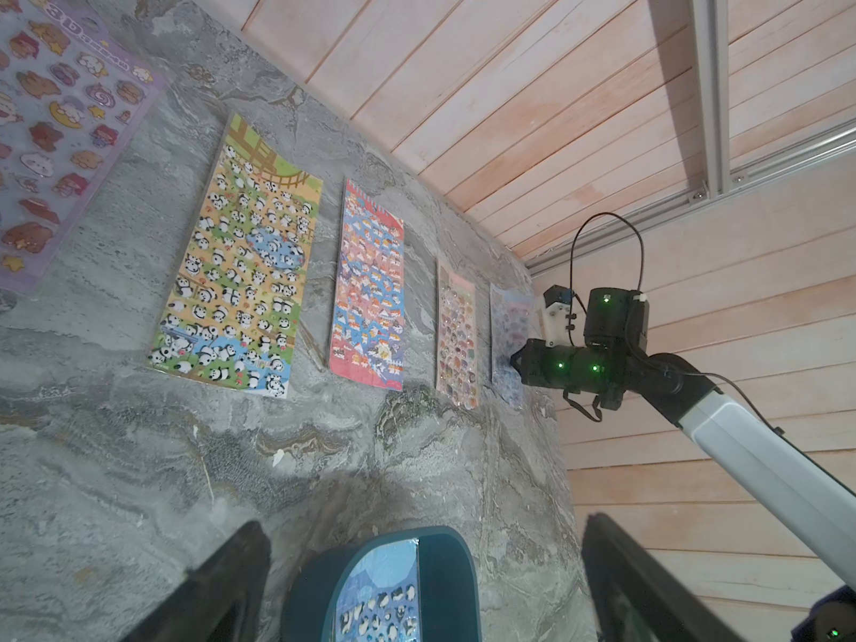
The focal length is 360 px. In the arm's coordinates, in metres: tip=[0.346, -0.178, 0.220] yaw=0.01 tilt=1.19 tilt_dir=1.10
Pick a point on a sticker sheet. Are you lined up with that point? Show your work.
Sticker sheet: pixel (38, 97)
Where the gripper would land if lowered vertically: (163, 535)
Gap right in the image ~ -0.137 m
Gap up in the image ~ 0.220 m
Image right, in the arm's axes = (cos(yaw), sin(yaw)) = (cos(0.01), sin(0.01)) = (1.000, 0.010)
Image up, in the arm's axes = (-sin(yaw), cos(yaw)) = (-0.010, 1.000)
Move = gap right * image right + gap up * image up = -0.137 * (1.000, 0.010) + 0.220 * (-0.010, 1.000) = (-0.139, 0.219) m
New position = tip + move = (0.346, -0.178) + (-0.139, 0.219) = (0.207, 0.041) m
Distance to move = sqrt((-0.139)**2 + 0.219**2) = 0.259 m
Lined up (within 0.02 m)? 0.259 >= 0.02, so no
